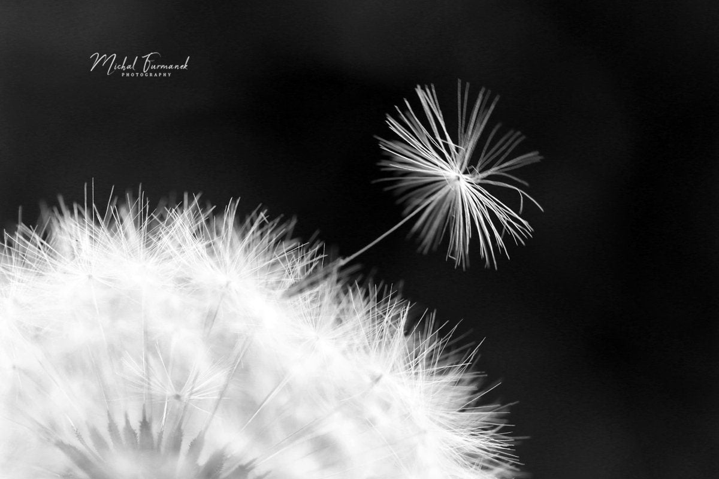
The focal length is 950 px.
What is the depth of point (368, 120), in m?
0.055
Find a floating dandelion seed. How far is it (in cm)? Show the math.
Position in the image: (454, 176)
Edges: (417, 87), (496, 266)
Span in pixels = √((496 - 417)² + (266 - 87)²) = 196 px
True span ≈ 1.1 cm
Depth = focal length × true span / span in pixels = 950 × 1.1 / 196 = 5.3 cm
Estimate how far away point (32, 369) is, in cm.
4.7
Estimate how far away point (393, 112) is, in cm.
5.5
